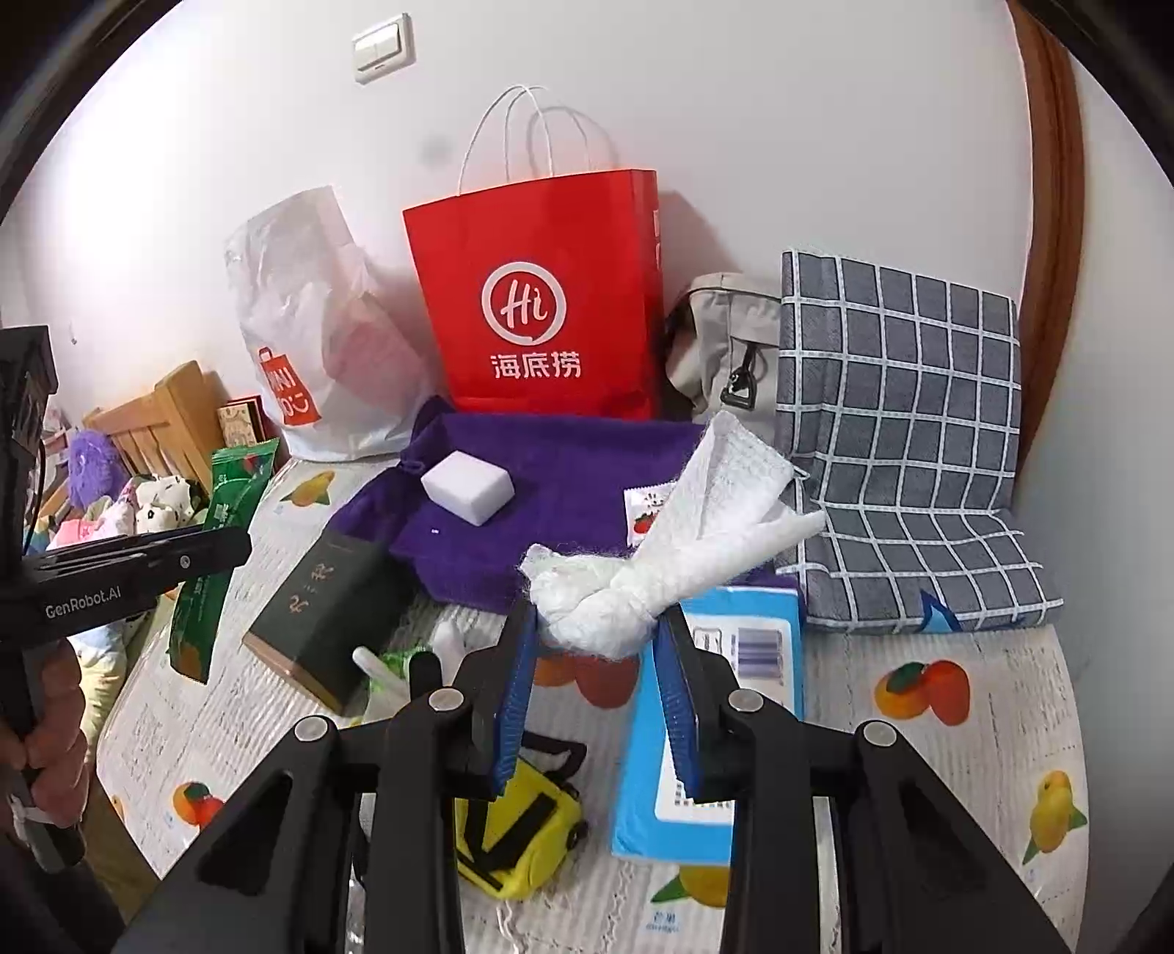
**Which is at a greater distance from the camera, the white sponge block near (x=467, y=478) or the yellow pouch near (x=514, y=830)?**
the white sponge block

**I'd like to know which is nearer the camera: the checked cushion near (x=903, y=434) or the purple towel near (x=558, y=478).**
the checked cushion

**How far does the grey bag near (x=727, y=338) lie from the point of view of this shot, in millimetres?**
approximately 390 millimetres

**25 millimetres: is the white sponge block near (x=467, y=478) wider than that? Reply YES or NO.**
YES

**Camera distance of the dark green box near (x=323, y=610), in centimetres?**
approximately 26.0 centimetres

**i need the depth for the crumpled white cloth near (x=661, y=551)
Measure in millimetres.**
approximately 125 millimetres

